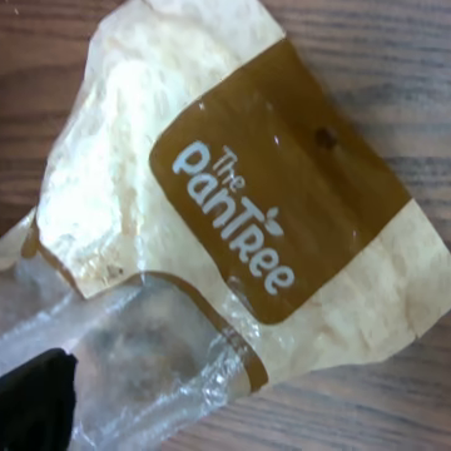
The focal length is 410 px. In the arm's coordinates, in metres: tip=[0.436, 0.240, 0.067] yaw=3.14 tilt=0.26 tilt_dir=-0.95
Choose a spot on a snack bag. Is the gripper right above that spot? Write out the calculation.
Snack bag: pixel (224, 258)
Spot straight below the gripper: (297, 301)
Offset right in the image ≈ -0.024 m
Offset up in the image ≈ 0.015 m
Image right, in the arm's axes = (cos(yaw), sin(yaw)) = (cos(3.14), sin(3.14)) = (-1.000, 0.002)
Image up, in the arm's axes = (-sin(yaw), cos(yaw)) = (-0.002, -1.000)
Move = offset right * image right + offset up * image up = -0.024 * (-1.000, 0.002) + 0.015 * (-0.002, -1.000) = (0.024, -0.015) m
Goal = tip + move = (0.436, 0.240) + (0.024, -0.015) = (0.460, 0.225) m
Length of the move = sqrt(0.024^2 + (-0.015)^2) = 0.028 m
Lined up (within 0.02 m)? 0.028 >= 0.02, so no
